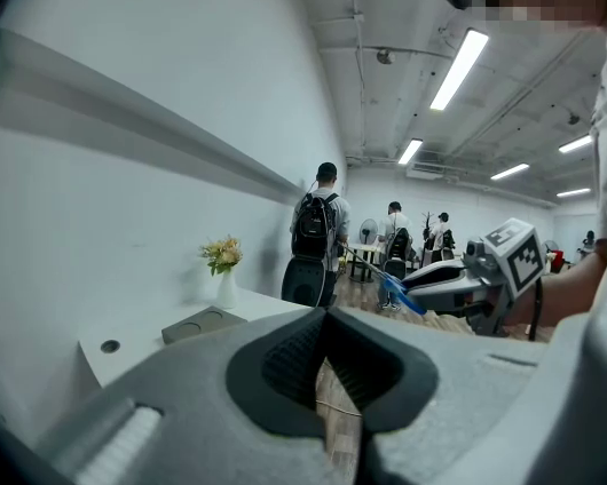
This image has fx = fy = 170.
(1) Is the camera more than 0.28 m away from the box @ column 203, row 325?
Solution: yes
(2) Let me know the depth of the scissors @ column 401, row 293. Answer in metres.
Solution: Roughly 0.19 m from the viewpoint.
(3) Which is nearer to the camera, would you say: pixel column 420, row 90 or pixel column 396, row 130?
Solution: Pixel column 420, row 90 is closest.
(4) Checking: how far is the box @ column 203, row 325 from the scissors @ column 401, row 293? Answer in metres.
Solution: I'd say 0.64 m.
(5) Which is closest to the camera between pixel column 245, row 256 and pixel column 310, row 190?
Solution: Pretty sure it's pixel column 245, row 256.
